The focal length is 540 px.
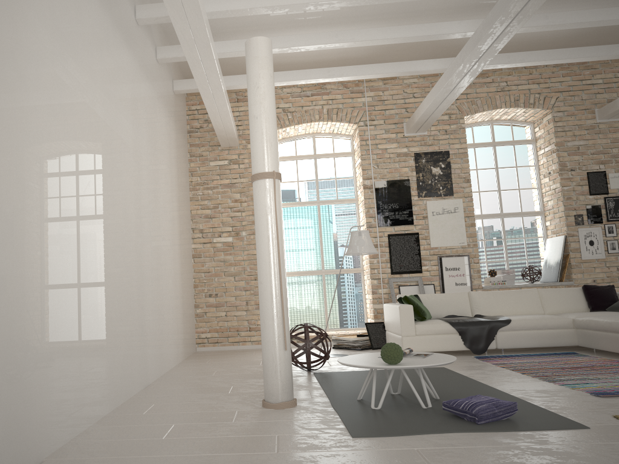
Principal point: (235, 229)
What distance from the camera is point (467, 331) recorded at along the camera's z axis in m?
6.73

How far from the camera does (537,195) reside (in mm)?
9612

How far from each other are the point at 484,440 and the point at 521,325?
4.17 m

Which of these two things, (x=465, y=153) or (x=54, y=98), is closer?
(x=54, y=98)

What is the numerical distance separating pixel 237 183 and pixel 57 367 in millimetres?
6261

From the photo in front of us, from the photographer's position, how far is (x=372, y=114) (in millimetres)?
9321

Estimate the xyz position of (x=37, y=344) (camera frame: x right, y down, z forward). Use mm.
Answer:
(-1178, 689, 3214)

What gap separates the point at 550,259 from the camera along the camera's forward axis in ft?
30.0

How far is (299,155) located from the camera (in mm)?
10024

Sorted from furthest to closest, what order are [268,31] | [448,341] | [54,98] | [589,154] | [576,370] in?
[589,154]
[268,31]
[448,341]
[576,370]
[54,98]

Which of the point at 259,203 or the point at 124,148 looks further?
the point at 124,148

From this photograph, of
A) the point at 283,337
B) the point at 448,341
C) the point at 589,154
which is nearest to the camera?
the point at 283,337

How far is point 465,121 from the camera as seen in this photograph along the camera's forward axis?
955cm

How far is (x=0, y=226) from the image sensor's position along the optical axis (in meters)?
2.86

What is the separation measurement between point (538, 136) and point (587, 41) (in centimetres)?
166

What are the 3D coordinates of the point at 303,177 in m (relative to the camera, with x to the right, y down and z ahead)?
(1.26, -0.96, 9.99)

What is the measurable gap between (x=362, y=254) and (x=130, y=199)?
362cm

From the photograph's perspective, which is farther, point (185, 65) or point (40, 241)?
point (185, 65)

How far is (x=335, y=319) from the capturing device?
965 cm

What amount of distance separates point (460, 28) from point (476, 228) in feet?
11.4

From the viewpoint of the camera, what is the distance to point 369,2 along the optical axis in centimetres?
605

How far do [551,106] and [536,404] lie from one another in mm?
6877

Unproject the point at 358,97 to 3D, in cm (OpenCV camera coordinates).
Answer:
(214, -229, 938)
